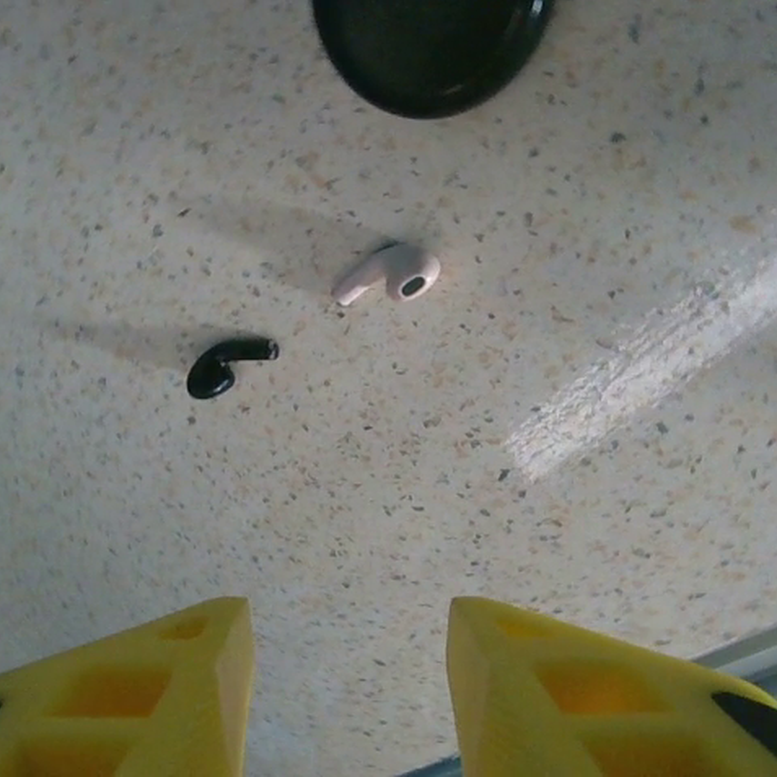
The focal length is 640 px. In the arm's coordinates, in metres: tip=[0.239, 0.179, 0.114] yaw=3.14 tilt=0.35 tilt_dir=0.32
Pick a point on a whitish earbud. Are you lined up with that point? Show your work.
Whitish earbud: pixel (391, 272)
Going straight down, the gripper lands at: (470, 323)
Offset right in the image: about -0.020 m
Offset up in the image: about 0.017 m
Image right, in the arm's axes = (cos(yaw), sin(yaw)) = (cos(3.14), sin(3.14)) = (-1.000, 0.002)
Image up, in the arm's axes = (-sin(yaw), cos(yaw)) = (-0.002, -1.000)
Move = offset right * image right + offset up * image up = -0.020 * (-1.000, 0.002) + 0.017 * (-0.002, -1.000) = (0.020, -0.017) m
Goal = tip + move = (0.239, 0.179) + (0.020, -0.017) = (0.259, 0.162) m
Distance to move = sqrt(0.020^2 + (-0.017)^2) = 0.026 m
Lined up (within 0.02 m)? 0.026 >= 0.02, so no
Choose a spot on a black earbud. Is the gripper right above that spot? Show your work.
Black earbud: pixel (225, 364)
Going straight down, the gripper lands at: (470, 323)
Offset right in the image: about -0.076 m
Offset up in the image: about -0.023 m
Image right, in the arm's axes = (cos(yaw), sin(yaw)) = (cos(3.14), sin(3.14)) = (-1.000, 0.002)
Image up, in the arm's axes = (-sin(yaw), cos(yaw)) = (-0.002, -1.000)
Move = offset right * image right + offset up * image up = -0.076 * (-1.000, 0.002) + (-0.023) * (-0.002, -1.000) = (0.076, 0.023) m
Goal = tip + move = (0.239, 0.179) + (0.076, 0.023) = (0.315, 0.202) m
Distance to move = sqrt(0.076^2 + 0.023^2) = 0.079 m
Lined up (within 0.02 m)? 0.079 >= 0.02, so no
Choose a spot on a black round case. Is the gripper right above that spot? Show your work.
Black round case: pixel (432, 36)
Going straight down, the gripper lands at: (470, 323)
Offset right in the image: about -0.010 m
Offset up in the image: about 0.071 m
Image right, in the arm's axes = (cos(yaw), sin(yaw)) = (cos(3.14), sin(3.14)) = (-1.000, 0.002)
Image up, in the arm's axes = (-sin(yaw), cos(yaw)) = (-0.002, -1.000)
Move = offset right * image right + offset up * image up = -0.010 * (-1.000, 0.002) + 0.071 * (-0.002, -1.000) = (0.010, -0.071) m
Goal = tip + move = (0.239, 0.179) + (0.010, -0.071) = (0.249, 0.108) m
Distance to move = sqrt(0.010^2 + (-0.071)^2) = 0.072 m
Lined up (within 0.02 m)? 0.072 >= 0.02, so no
